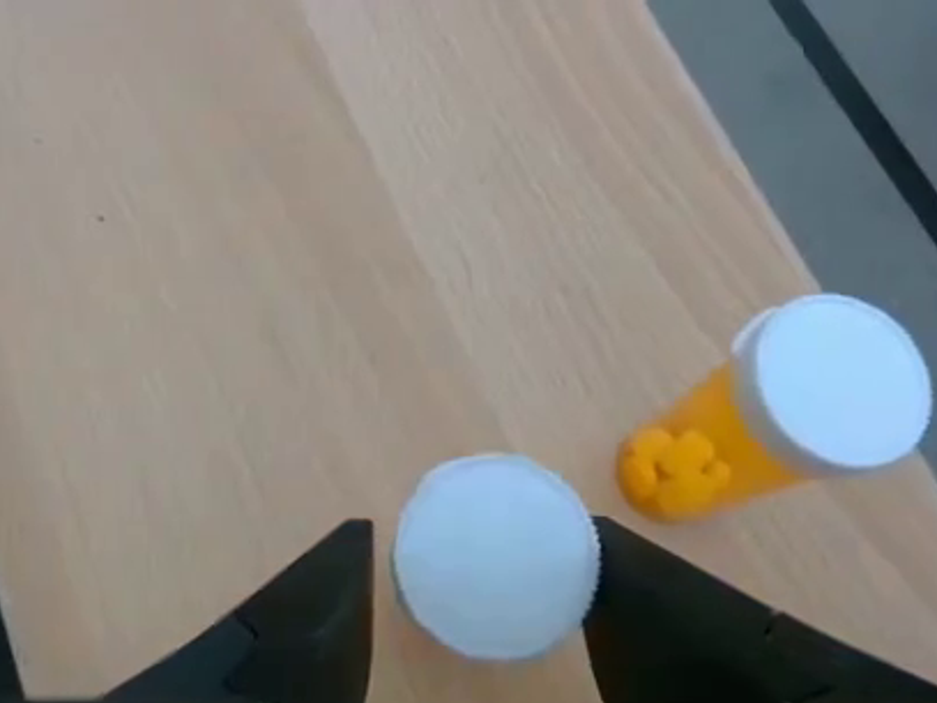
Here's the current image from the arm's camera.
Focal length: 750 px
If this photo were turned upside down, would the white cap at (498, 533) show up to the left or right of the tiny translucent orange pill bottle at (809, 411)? right
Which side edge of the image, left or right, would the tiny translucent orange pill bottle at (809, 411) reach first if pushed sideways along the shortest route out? right
